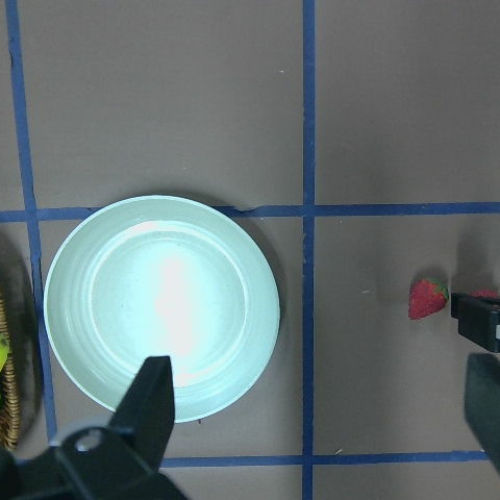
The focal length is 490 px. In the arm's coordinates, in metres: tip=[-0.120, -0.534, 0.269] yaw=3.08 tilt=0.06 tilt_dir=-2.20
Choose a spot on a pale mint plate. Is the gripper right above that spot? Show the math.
Pale mint plate: at (157, 276)
Where the gripper would land: (293, 245)
Gap right in the picture ≈ -0.119 m
Gap up in the picture ≈ -0.025 m
Picture right, in the arm's axes = (cos(yaw), sin(yaw)) = (cos(3.08), sin(3.08)) = (-0.998, 0.062)
Picture up, in the arm's axes = (-sin(yaw), cos(yaw)) = (-0.062, -0.998)
Move = gap right · picture right + gap up · picture up = -0.119 · (-0.998, 0.062) + (-0.025) · (-0.062, -0.998) = (0.120, 0.018) m
New position = tip + move = (-0.120, -0.534) + (0.120, 0.018) = (0.000, -0.516) m
Distance to move = √(0.120² + 0.018²) = 0.121 m
Lined up (within 0.02 m)? 0.121 ≥ 0.02, so no
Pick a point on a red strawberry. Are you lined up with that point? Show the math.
Red strawberry: at (428, 296)
Where the gripper would land: (293, 245)
Gap right in the picture ≈ 0.116 m
Gap up in the picture ≈ -0.045 m
Picture right, in the arm's axes = (cos(yaw), sin(yaw)) = (cos(3.08), sin(3.08)) = (-0.998, 0.062)
Picture up, in the arm's axes = (-sin(yaw), cos(yaw)) = (-0.062, -0.998)
Move = gap right · picture right + gap up · picture up = 0.116 · (-0.998, 0.062) + (-0.045) · (-0.062, -0.998) = (-0.113, 0.052) m
New position = tip + move = (-0.120, -0.534) + (-0.113, 0.052) = (-0.233, -0.482) m
Distance to move = √((-0.113)² + 0.052²) = 0.124 m
Lined up (within 0.02 m)? 0.124 ≥ 0.02, so no
